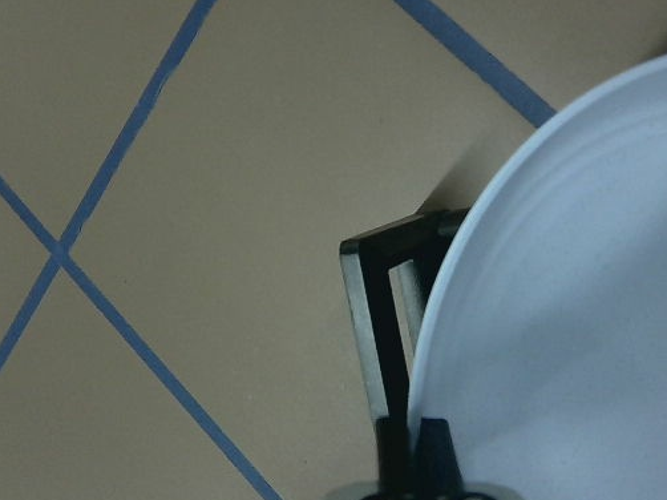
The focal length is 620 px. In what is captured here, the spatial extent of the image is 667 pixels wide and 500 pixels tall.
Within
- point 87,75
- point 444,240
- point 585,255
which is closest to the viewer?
point 585,255

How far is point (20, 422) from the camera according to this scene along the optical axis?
418mm

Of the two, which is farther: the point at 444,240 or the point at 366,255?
the point at 444,240

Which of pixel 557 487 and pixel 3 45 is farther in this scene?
pixel 3 45

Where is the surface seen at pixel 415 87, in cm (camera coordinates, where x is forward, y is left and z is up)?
(25.9, -3.5, 6.9)

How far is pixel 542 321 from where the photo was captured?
0.199 m

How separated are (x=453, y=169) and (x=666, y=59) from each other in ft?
0.321

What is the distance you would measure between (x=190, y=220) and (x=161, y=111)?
0.058 meters

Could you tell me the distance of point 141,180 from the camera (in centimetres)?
33.5

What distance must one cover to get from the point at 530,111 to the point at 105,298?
256 millimetres

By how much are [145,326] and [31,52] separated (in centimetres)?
16.8

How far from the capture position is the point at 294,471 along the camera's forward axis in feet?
1.065

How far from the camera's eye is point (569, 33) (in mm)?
228

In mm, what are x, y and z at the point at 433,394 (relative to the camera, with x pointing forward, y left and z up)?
(183, -30, -43)

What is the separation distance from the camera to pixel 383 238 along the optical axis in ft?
0.694

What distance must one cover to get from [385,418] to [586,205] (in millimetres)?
96

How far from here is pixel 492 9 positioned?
0.239 metres

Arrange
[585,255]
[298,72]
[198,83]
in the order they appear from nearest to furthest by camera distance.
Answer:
[585,255] → [298,72] → [198,83]

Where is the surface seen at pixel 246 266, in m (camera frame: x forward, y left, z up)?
(0.315, 0.044, -0.008)

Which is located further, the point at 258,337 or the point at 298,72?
the point at 258,337

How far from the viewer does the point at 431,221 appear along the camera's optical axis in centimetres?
24.2

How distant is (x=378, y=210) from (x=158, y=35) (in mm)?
145

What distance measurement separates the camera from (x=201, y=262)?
1.071ft
